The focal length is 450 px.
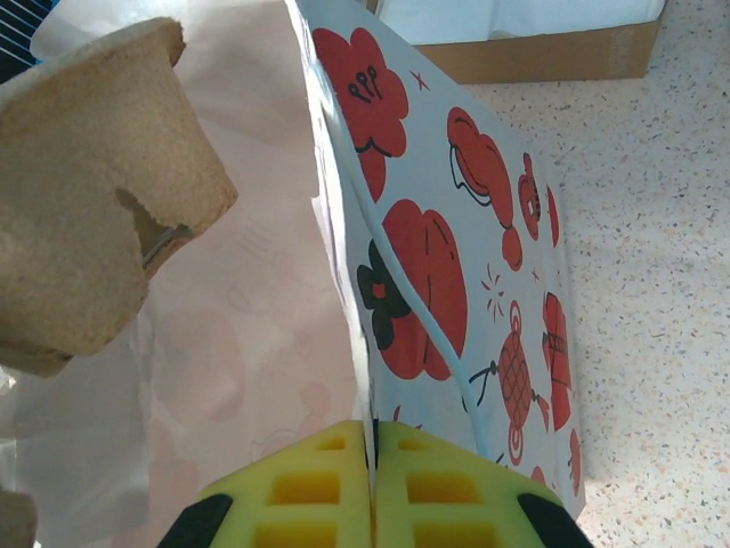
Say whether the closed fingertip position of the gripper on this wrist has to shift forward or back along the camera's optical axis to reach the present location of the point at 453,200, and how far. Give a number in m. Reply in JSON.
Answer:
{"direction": "forward", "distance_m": 0.051}

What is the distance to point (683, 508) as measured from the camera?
0.867 feet

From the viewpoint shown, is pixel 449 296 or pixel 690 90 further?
pixel 690 90

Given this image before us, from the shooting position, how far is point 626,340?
292 mm

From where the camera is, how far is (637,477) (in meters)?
0.276

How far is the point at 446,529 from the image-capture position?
5.8 centimetres

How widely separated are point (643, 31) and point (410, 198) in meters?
0.259

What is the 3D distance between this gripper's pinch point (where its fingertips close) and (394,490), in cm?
3.0

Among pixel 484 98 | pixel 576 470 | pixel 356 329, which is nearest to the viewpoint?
pixel 356 329

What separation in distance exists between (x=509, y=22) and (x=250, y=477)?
0.347 metres

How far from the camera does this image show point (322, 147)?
89 millimetres

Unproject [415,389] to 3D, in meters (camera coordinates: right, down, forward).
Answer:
(0.012, 0.027, 0.107)

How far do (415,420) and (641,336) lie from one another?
0.818ft

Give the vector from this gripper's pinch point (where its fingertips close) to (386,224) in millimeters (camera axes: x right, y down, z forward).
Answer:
(3, -47, 13)

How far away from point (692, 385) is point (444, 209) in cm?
24.0

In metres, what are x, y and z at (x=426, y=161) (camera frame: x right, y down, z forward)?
(0.018, -0.035, 0.132)

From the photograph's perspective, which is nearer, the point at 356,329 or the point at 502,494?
the point at 502,494

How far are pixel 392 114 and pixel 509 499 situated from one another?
0.096 metres

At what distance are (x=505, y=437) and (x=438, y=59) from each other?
0.974ft

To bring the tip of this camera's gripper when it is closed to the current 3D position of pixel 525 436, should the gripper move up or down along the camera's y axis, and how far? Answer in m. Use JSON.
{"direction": "down", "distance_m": 0.026}

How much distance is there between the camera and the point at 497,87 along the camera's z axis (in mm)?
360

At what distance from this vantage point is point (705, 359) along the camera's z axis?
27.3 cm

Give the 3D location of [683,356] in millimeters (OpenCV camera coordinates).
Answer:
(199, 49, 278)

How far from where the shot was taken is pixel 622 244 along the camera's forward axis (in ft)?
0.994

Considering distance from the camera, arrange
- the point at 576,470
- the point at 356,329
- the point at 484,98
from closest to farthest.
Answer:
the point at 356,329 < the point at 576,470 < the point at 484,98

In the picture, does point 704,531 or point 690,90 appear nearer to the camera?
point 704,531

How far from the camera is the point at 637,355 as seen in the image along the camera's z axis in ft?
0.945
